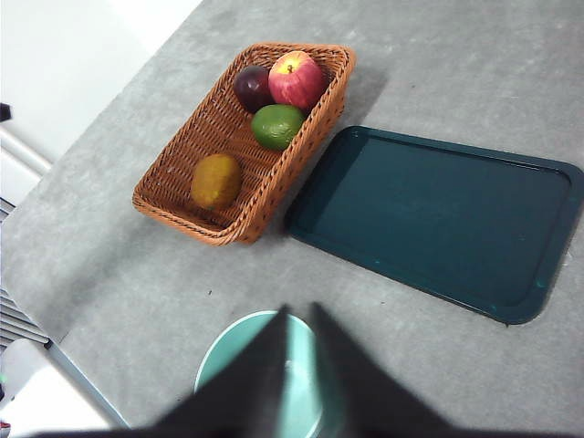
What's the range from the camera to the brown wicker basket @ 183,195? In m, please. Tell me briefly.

Depth: 0.548 metres.

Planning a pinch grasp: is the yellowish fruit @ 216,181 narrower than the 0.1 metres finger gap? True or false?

True.

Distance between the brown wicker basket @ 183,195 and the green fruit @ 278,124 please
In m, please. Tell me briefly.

About 0.167 metres, straight-line.

